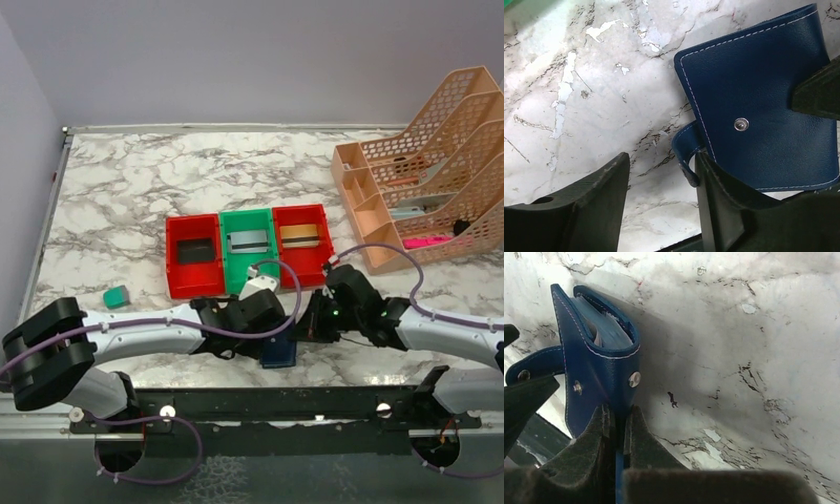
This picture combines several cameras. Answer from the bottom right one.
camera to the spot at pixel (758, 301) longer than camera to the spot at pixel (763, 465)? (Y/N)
N
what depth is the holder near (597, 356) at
4.9 in
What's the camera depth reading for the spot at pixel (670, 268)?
5.1 in
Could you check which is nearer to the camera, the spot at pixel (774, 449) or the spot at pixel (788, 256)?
the spot at pixel (788, 256)
